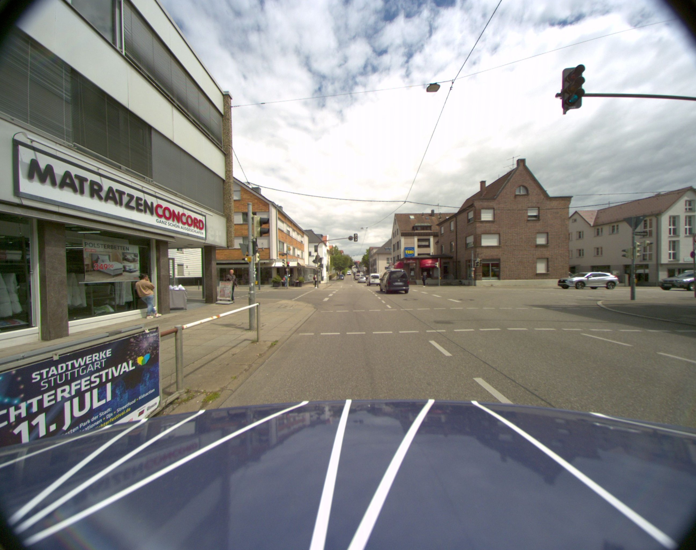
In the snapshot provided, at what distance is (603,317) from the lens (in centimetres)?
897

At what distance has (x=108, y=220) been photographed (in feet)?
21.5

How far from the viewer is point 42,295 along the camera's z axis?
547cm

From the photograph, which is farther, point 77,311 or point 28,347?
point 77,311

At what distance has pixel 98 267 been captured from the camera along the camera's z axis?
6972 mm

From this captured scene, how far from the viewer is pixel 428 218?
54.6 meters

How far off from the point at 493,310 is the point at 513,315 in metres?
1.73

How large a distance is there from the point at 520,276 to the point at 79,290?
34637 mm

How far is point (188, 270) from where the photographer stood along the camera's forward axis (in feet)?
104

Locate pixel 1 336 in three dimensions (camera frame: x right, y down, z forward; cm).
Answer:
(-760, 129, 533)

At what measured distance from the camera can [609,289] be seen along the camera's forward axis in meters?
22.2

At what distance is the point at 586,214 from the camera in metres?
35.0

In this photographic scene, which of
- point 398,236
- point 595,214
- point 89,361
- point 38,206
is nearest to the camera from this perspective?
point 89,361

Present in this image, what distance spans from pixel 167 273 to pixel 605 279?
110 feet

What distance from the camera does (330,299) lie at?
53.9 feet

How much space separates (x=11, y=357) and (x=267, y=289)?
20.7 metres

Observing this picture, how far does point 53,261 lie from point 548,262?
122 ft

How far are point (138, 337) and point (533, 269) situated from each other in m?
34.5

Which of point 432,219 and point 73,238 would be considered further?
point 432,219

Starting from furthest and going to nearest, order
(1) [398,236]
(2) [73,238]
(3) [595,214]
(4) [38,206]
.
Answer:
(1) [398,236] → (3) [595,214] → (2) [73,238] → (4) [38,206]

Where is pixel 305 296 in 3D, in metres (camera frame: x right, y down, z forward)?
(-3.37, 1.40, 18.73)

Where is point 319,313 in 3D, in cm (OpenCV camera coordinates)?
(-137, 160, 1108)

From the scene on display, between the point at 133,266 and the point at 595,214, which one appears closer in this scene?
the point at 133,266
